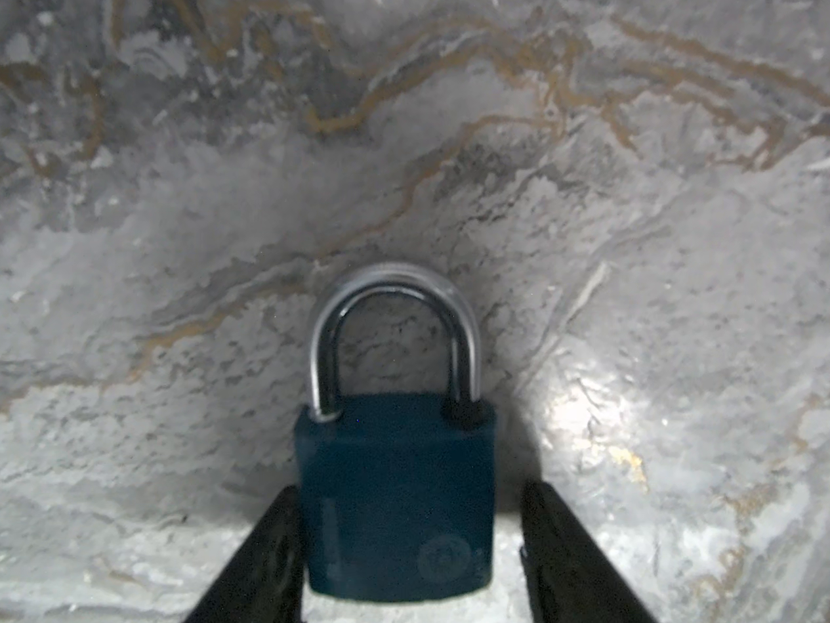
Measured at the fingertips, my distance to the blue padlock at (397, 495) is 0.016 metres.
